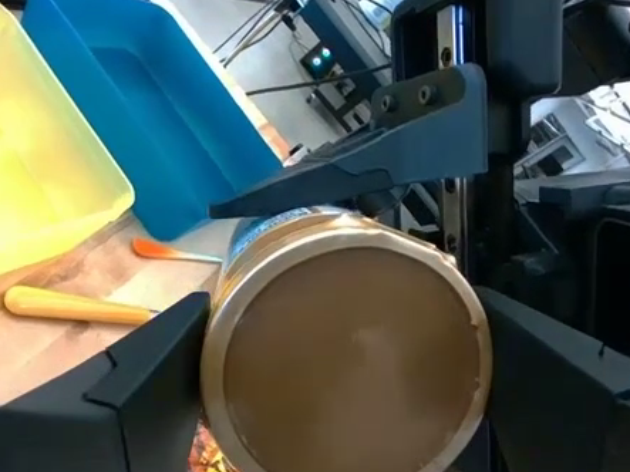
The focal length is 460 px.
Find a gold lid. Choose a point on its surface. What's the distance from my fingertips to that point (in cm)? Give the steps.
Where the fingertips would meet: at (336, 309), depth: about 11.0 cm
Gold lid: at (349, 351), depth: about 8.7 cm
Ahead = object depth - fingertip depth = 8.7 - 11.0 = -2.3 cm
Right of the fingertips: about 0.0 cm
Down from the fingertips: about 0.4 cm
Total distance = sqrt(ahead^2 + right^2 + down^2) = sqrt((-2.3)^2 + 0.0^2 + 0.4^2) = 2.3 cm
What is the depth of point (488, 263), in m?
0.15
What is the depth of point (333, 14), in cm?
99.7
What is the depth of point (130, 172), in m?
0.40
